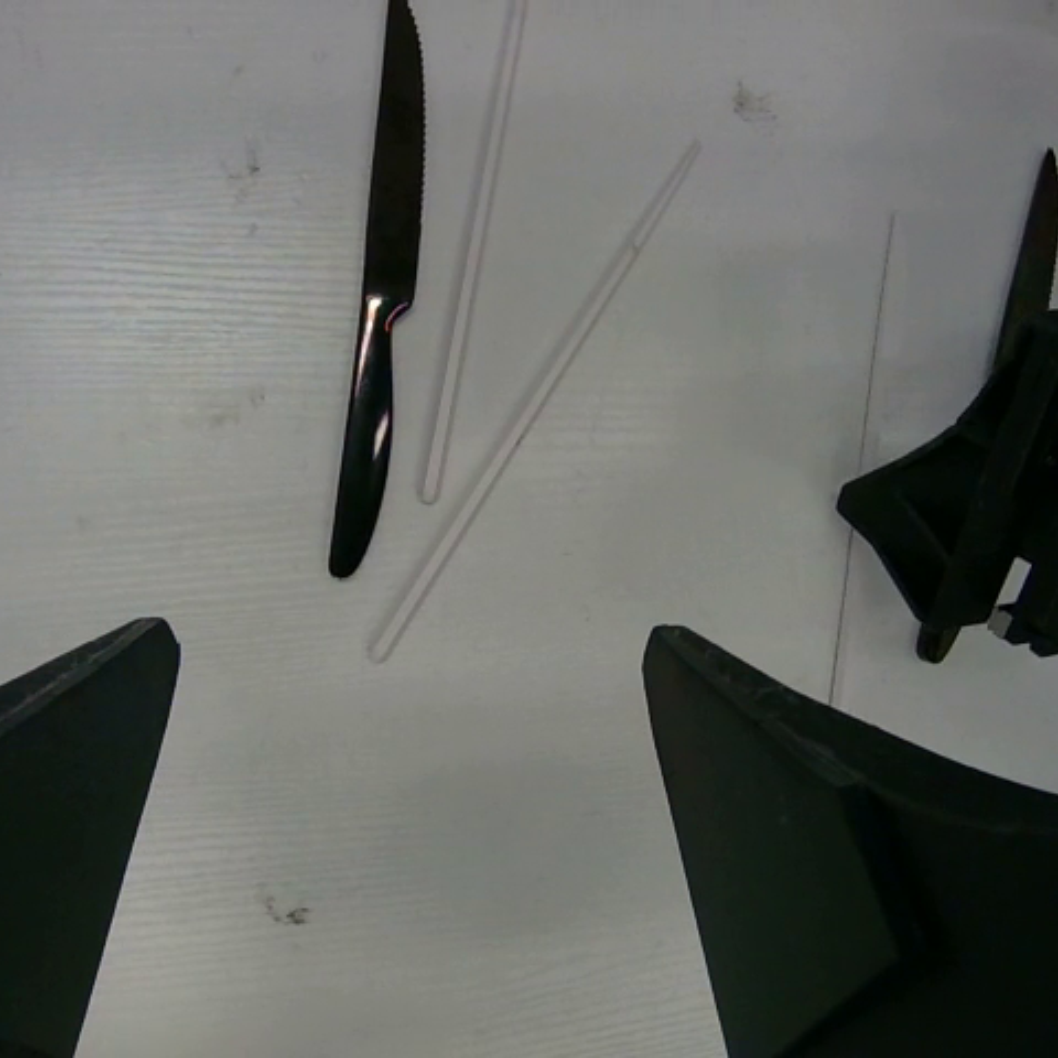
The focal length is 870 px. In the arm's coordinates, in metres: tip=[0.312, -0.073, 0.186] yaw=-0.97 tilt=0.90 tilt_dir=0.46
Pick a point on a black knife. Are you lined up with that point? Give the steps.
Black knife: at (397, 164)
Going straight down, the gripper lands at: (346, 590)
Error right in the image: about 0.017 m
Error up in the image: about 0.154 m
Image right, in the arm's axes = (cos(yaw), sin(yaw)) = (cos(-0.97), sin(-0.97)) = (0.565, -0.825)
Image up, in the arm's axes = (-sin(yaw), cos(yaw)) = (0.825, 0.565)
Move = error right * image right + error up * image up = 0.017 * (0.565, -0.825) + 0.154 * (0.825, 0.565) = (0.137, 0.073) m
New position = tip + move = (0.312, -0.073) + (0.137, 0.073) = (0.449, 0.000) m
Length of the move = sqrt(0.137^2 + 0.073^2) = 0.155 m
Lined up (within 0.02 m)? 0.155 >= 0.02, so no
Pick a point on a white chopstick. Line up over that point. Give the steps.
White chopstick: at (618, 270)
Going straight down, the gripper lands at: (346, 590)
Error right in the image: about 0.102 m
Error up in the image: about 0.120 m
Image right, in the arm's axes = (cos(yaw), sin(yaw)) = (cos(-0.97), sin(-0.97)) = (0.565, -0.825)
Image up, in the arm's axes = (-sin(yaw), cos(yaw)) = (0.825, 0.565)
Move = error right * image right + error up * image up = 0.102 * (0.565, -0.825) + 0.120 * (0.825, 0.565) = (0.157, -0.016) m
New position = tip + move = (0.312, -0.073) + (0.157, -0.016) = (0.469, -0.089) m
Length of the move = sqrt(0.157^2 + (-0.016)^2) = 0.158 m
Lined up before moving (within 0.02 m)? 0.158 >= 0.02, so no
